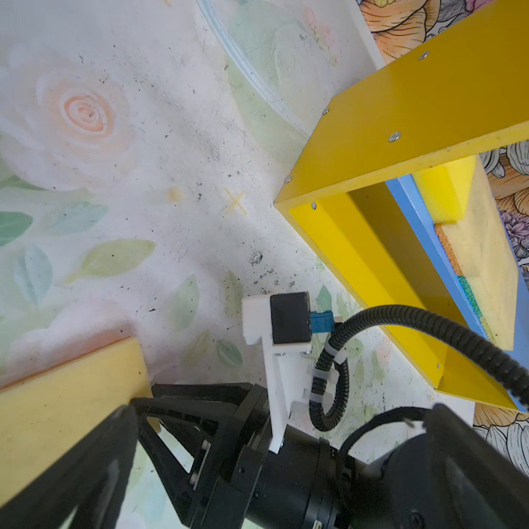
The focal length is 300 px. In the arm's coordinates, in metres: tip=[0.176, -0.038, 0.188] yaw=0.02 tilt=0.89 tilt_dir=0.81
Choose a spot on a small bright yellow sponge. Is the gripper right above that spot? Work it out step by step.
Small bright yellow sponge: at (441, 182)
Where the gripper would land: (132, 353)
Error right in the picture ~ 0.188 m
Error up in the picture ~ 0.123 m
Picture right, in the arm's axes = (cos(yaw), sin(yaw)) = (cos(0.02), sin(0.02)) = (1.000, 0.020)
Picture up, in the arm's axes = (-sin(yaw), cos(yaw)) = (-0.020, 1.000)
Move = error right * picture right + error up * picture up = 0.188 * (1.000, 0.020) + 0.123 * (-0.020, 1.000) = (0.186, 0.127) m
Goal = tip + move = (0.176, -0.038) + (0.186, 0.127) = (0.362, 0.089) m
Distance to move = sqrt(0.186**2 + 0.127**2) = 0.225 m
Lined up (within 0.02 m)? 0.225 >= 0.02, so no
